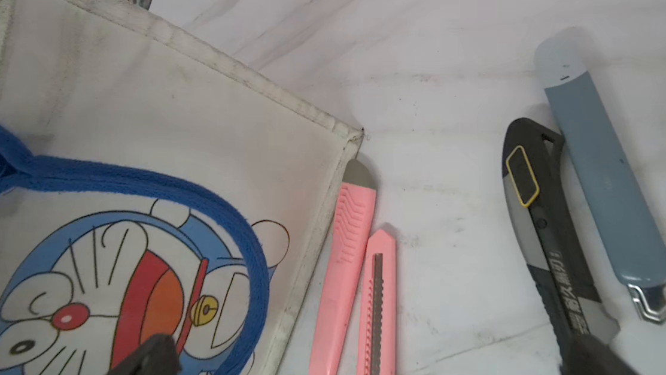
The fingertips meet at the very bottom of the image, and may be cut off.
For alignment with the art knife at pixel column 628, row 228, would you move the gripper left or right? right
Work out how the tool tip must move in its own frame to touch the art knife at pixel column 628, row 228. right 14.2 cm; down 5.6 cm; forward 11.5 cm
